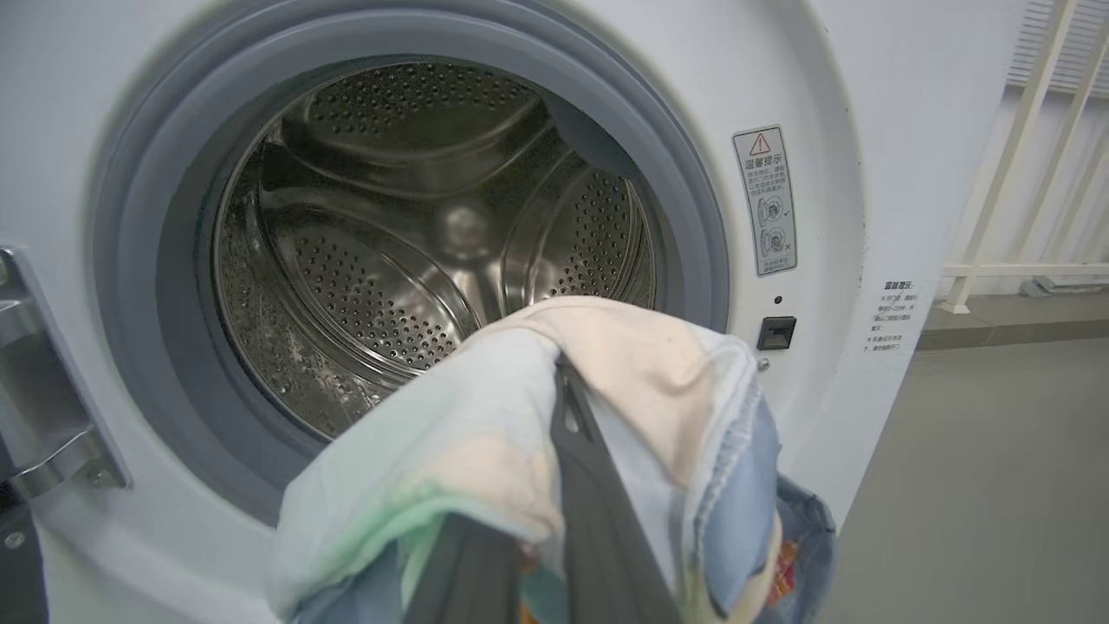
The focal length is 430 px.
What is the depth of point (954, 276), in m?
1.295
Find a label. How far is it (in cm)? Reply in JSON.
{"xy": [760, 148], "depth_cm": 22.8}
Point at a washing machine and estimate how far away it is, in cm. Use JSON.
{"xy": [314, 178], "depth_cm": 51.6}
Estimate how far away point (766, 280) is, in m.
0.260
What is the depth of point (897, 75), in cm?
20.4
